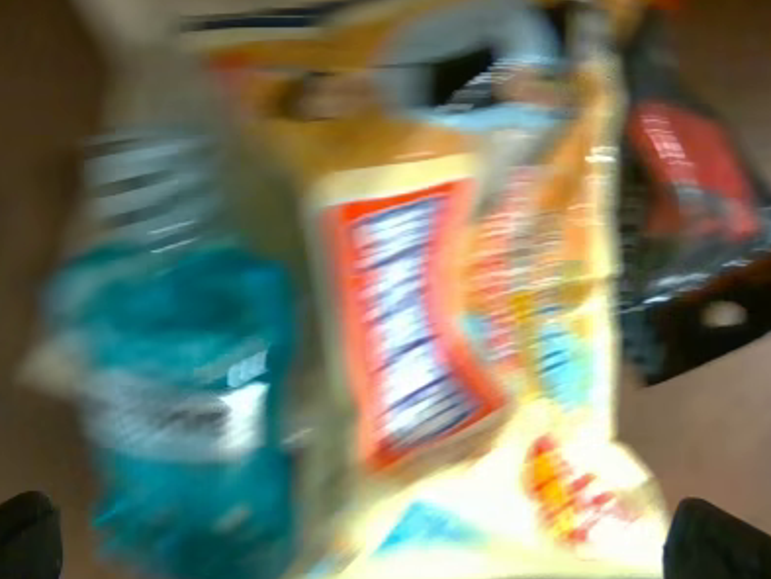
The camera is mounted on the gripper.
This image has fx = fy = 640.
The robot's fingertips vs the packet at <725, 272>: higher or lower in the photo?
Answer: lower
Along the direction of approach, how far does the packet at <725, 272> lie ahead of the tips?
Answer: 5.4 in
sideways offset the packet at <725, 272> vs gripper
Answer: right 5.1 in
